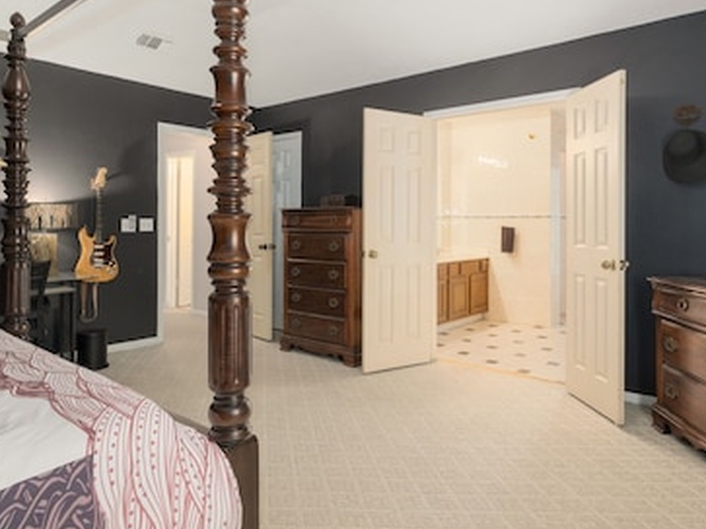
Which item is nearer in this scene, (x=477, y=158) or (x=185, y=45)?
(x=185, y=45)

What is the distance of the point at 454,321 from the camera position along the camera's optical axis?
20.1 ft

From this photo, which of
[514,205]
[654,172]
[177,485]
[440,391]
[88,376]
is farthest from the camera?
[514,205]

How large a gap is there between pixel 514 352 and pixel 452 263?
1.42 meters

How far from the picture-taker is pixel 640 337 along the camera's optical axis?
11.1 feet

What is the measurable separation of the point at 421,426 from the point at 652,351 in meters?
1.68

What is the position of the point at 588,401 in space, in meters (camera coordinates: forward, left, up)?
(3.39, -1.64, -0.94)

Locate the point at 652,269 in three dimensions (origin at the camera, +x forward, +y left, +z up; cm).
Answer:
(331, -212, -3)

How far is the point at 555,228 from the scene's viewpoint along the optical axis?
598 cm

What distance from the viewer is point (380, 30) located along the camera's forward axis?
14.0ft

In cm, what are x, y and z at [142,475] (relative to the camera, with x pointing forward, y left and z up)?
(139, 50, -51)

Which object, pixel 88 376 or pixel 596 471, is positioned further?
pixel 596 471

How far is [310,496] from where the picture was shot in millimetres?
2520

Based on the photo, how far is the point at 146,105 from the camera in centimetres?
544

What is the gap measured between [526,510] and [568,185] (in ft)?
7.51

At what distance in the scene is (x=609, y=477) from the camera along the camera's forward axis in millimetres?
2490

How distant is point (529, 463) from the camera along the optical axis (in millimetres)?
2689

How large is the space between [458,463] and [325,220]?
8.44 ft

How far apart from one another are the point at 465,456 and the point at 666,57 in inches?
115

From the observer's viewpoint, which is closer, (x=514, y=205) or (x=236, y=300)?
(x=236, y=300)

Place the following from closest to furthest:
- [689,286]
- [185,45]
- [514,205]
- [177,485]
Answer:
[177,485]
[689,286]
[185,45]
[514,205]

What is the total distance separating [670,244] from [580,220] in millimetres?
614

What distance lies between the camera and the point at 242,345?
165 cm
